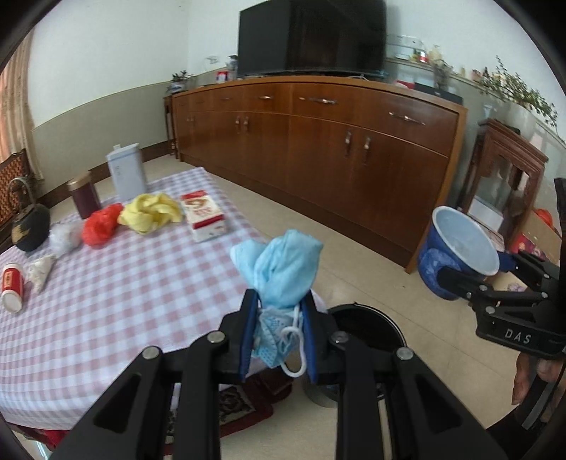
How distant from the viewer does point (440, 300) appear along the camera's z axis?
2.417 ft

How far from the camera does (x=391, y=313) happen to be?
2.332 ft

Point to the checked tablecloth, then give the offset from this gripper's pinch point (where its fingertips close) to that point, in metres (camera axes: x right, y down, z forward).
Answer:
[124, 283], offset (-0.208, 0.024, 0.108)

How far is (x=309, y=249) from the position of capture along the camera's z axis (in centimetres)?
10.9

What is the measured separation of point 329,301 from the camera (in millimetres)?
768

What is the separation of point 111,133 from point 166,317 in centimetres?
265.5

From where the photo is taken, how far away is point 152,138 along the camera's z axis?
213.1cm

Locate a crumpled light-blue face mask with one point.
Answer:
[283,269]

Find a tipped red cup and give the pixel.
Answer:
[12,288]

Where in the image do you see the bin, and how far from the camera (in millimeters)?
(368, 326), 482 millimeters

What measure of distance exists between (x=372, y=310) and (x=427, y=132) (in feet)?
2.130

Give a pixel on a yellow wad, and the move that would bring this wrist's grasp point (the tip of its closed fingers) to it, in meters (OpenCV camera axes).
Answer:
(152,212), offset (-0.205, -0.081, 0.183)

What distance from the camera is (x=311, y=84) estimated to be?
2.571ft

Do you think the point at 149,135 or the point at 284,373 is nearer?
the point at 284,373

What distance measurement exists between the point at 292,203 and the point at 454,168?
88.5 cm

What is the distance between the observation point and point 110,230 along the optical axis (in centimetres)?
30.6

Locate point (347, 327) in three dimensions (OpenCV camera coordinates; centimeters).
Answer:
(18.4, 22.6, 51.3)

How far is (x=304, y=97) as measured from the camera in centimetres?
84.5

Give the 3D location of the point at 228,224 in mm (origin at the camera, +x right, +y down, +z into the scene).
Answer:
(-79, -27, 346)

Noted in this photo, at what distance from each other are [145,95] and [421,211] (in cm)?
281.5

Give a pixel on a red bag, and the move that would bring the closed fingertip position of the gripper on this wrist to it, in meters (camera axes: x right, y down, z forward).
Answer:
[101,228], offset (-0.310, -0.056, 0.159)

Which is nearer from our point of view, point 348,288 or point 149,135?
point 348,288

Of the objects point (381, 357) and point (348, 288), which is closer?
point (381, 357)
